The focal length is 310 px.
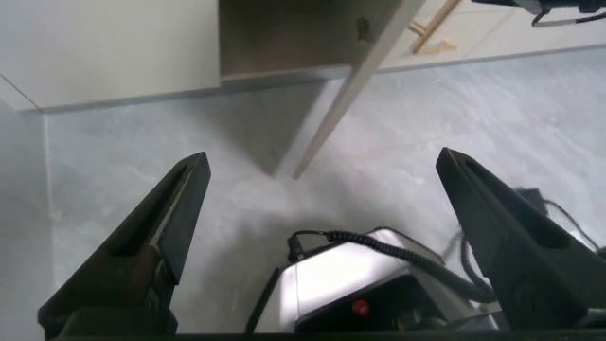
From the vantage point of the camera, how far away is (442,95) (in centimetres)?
114.4

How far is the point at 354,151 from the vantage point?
96.6 centimetres

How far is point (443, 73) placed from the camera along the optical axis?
1185 mm

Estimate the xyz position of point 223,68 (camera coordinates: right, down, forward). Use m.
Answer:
(-0.201, -0.273, 0.792)

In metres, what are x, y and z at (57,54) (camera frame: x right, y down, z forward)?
(-0.427, -0.211, 0.534)

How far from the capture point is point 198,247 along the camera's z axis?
76.5 cm

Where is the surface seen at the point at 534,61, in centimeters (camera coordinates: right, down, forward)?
(102.3, -50.4, 135.1)

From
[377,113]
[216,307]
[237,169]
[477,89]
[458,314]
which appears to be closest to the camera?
[458,314]

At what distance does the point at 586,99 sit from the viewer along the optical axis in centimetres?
133.6

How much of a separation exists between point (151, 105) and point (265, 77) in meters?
0.33

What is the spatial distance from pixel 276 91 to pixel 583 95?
1.37 meters

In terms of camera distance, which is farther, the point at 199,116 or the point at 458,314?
the point at 199,116

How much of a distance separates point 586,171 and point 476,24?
78.1 cm

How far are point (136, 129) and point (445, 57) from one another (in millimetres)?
985

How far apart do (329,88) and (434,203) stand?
498mm

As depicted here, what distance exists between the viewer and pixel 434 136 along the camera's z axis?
3.503ft

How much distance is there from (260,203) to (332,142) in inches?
11.57

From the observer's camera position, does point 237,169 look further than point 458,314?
Yes

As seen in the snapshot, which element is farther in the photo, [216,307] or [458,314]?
[216,307]

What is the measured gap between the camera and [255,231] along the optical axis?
32.02 inches

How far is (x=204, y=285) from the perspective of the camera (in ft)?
2.44

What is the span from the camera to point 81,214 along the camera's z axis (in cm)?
73.0

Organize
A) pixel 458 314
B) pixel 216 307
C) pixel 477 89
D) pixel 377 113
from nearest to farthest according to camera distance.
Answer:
1. pixel 458 314
2. pixel 216 307
3. pixel 377 113
4. pixel 477 89
